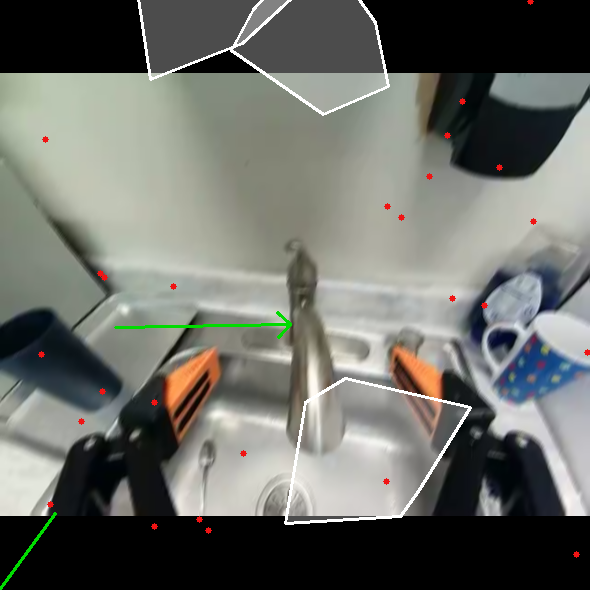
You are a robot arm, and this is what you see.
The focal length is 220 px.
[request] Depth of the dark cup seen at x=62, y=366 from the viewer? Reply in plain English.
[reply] The camera is separated from the dark cup seen at x=62, y=366 by 28.9 cm.
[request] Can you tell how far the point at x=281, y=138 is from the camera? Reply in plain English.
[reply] The point at x=281, y=138 has a depth from the camera of 30.8 cm.
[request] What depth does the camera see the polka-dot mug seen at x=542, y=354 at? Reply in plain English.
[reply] The polka-dot mug seen at x=542, y=354 lies at roughly 28.2 cm from the camera.
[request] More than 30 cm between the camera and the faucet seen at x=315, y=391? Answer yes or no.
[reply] No.
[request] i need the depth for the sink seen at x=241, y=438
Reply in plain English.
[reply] The camera sees the sink seen at x=241, y=438 at a depth of 51.5 cm.
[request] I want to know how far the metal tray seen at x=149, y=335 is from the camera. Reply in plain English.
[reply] The metal tray seen at x=149, y=335 lies at roughly 47.4 cm from the camera.
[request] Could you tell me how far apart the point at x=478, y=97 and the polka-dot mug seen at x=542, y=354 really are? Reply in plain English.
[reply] The distance from the point at x=478, y=97 to the polka-dot mug seen at x=542, y=354 is 31.1 cm.
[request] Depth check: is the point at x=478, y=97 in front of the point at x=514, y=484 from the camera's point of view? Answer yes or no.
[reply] No.
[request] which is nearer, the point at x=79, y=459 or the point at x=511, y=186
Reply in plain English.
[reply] Between the point at x=79, y=459 and the point at x=511, y=186, the one that comes first in depth is the point at x=79, y=459.
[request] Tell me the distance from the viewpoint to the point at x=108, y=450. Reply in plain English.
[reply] The point at x=108, y=450 appears at a camera distance of 10.2 cm.
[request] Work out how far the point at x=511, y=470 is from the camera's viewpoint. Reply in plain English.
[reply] The distance from the camera to the point at x=511, y=470 comes out to 9.6 cm.
